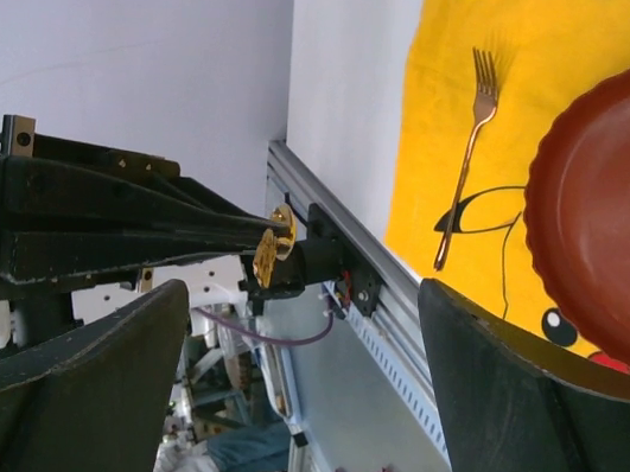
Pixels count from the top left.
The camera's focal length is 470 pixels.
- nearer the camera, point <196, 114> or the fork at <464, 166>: The fork at <464, 166>.
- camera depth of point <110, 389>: 0.09 m.
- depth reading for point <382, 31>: 0.47 m.
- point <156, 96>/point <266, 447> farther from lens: Point <266, 447>.
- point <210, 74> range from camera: 0.75 m.
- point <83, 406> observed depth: 0.08 m.
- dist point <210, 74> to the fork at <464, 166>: 0.50 m.
